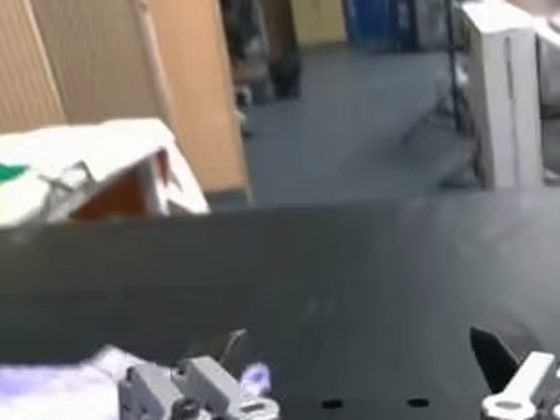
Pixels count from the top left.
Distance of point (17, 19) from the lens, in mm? roughly 2432 mm
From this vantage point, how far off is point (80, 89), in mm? roughly 2527 mm
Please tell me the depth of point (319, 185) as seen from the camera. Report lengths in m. roughly 3.106 m
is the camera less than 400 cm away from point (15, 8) yes
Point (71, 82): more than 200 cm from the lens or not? yes
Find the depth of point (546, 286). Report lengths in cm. roughly 48.5 cm
